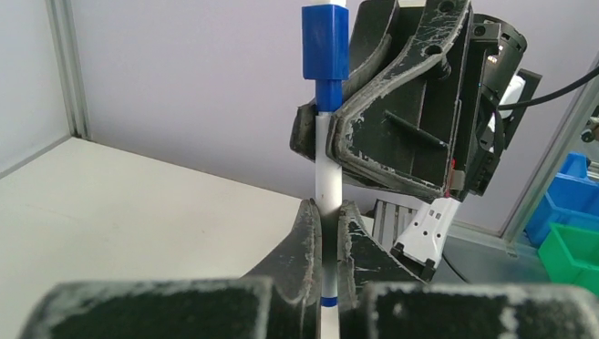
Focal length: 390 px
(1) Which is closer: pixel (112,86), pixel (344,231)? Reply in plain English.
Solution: I'd say pixel (344,231).
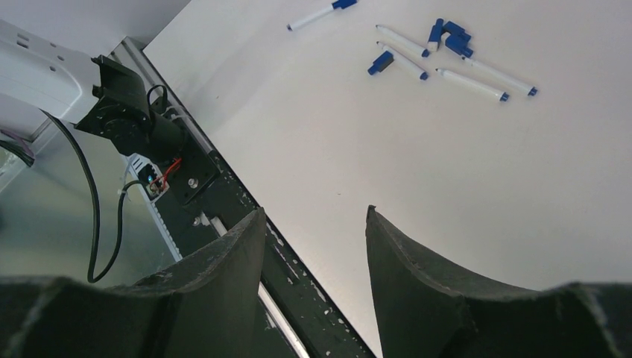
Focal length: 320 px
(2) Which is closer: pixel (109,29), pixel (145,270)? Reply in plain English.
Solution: I'd say pixel (145,270).
